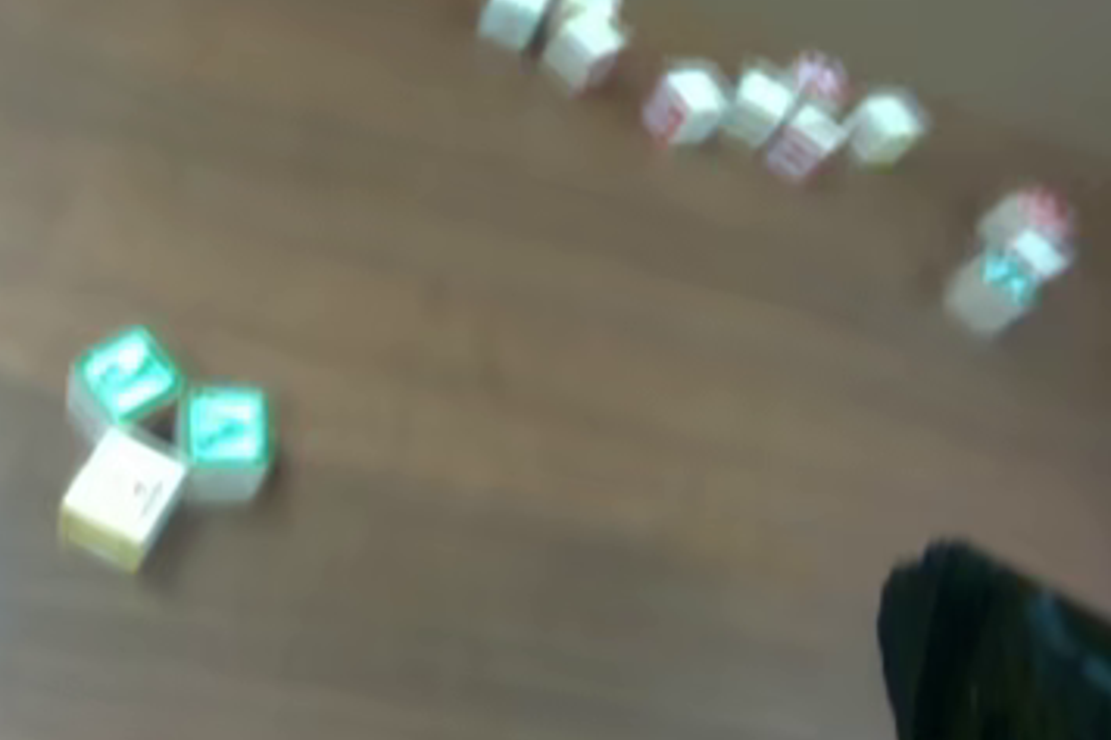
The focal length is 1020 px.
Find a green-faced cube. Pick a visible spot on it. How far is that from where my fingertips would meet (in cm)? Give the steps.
Where the fingertips would meet: pixel (411, 598), depth ≈ 9.5 cm
Green-faced cube: pixel (226, 426), depth ≈ 35.6 cm
Forward = object depth - fingertip depth = 35.6 - 9.5 = 26.1 cm
Right of the fingertips ≈ -6.7 cm
Down from the fingertips ≈ 3.2 cm
Distance = √(forward² + right² + down²) = √(26.1² + (-6.7)² + 3.2²) = 27.1 cm
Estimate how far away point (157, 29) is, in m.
0.506
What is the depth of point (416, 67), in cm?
54.8
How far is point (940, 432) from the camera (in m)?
0.505
